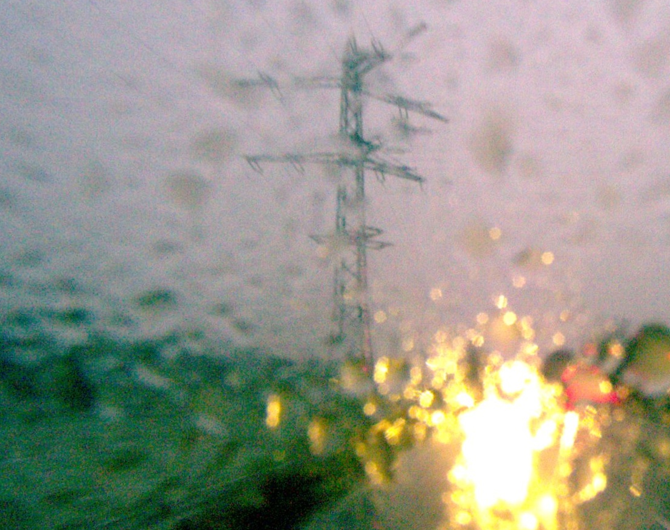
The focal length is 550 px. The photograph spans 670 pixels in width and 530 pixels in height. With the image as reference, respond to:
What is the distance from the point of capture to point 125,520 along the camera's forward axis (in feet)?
58.1

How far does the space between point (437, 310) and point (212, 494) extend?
812 inches

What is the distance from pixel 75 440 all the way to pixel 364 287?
25.5 metres

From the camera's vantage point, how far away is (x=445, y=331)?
256 centimetres

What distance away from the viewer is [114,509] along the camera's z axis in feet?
66.8

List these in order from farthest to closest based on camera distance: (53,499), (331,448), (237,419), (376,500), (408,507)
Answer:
(237,419) > (331,448) > (53,499) > (376,500) > (408,507)

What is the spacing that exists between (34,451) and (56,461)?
6.52m

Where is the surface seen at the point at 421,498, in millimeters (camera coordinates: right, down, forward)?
(1198, 3312, 7562)

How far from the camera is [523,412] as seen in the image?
73.9 feet

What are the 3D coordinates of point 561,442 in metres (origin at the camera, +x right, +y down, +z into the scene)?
(6.13, 4.71, 13.74)

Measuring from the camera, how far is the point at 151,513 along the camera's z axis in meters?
18.6

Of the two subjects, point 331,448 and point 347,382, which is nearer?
point 331,448

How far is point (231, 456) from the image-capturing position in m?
34.2

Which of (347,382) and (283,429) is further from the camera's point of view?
(283,429)

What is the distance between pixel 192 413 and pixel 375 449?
248 ft

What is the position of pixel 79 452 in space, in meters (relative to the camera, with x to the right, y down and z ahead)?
(-15.53, 12.25, 39.74)

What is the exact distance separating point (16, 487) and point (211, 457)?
9.62 metres

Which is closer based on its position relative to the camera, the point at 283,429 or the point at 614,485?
the point at 614,485

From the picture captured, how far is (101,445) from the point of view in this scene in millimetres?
44274

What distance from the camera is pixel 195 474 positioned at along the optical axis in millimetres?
27235

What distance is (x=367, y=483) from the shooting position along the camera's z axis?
9606 mm

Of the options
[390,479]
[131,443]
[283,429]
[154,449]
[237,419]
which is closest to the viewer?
[390,479]

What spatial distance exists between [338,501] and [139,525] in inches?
442
